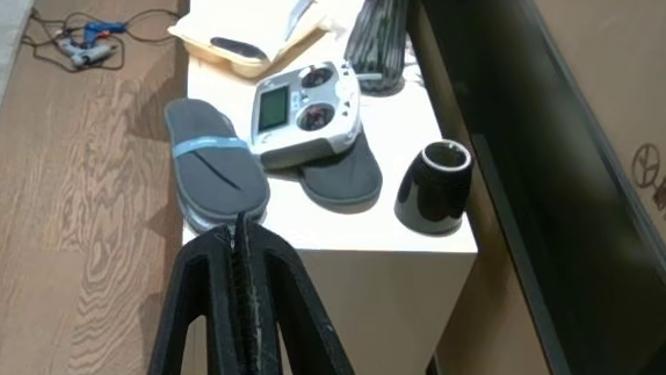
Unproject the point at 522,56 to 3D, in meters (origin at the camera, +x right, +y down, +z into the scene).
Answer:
(0.245, -0.174, 1.114)

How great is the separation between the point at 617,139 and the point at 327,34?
1.956ft

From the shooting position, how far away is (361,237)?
3.296 feet

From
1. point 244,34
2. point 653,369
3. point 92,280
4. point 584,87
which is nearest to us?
point 653,369

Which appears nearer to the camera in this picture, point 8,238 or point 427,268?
point 427,268

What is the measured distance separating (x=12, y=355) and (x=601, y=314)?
3.036 ft

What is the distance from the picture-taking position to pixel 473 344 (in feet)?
3.829

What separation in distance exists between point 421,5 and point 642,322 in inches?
30.50

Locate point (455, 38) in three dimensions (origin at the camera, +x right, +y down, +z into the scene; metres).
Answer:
(0.193, -0.247, 1.366)

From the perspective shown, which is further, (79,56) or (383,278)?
(79,56)

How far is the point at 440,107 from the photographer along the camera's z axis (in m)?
1.310

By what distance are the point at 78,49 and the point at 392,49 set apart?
103.7 centimetres

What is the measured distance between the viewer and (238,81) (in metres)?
1.208

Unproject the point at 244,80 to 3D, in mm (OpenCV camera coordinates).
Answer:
(-147, -171, 1214)

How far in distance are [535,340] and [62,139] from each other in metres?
1.150

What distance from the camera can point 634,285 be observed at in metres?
0.841

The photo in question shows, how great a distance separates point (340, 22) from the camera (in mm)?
1377

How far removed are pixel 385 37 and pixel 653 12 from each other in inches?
17.53

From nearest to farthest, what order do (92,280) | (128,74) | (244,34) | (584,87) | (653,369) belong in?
(653,369) → (584,87) → (244,34) → (92,280) → (128,74)

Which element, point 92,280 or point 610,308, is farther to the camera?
point 92,280

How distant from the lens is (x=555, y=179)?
1010mm

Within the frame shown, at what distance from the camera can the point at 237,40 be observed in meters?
1.202

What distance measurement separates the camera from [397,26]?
1.220m
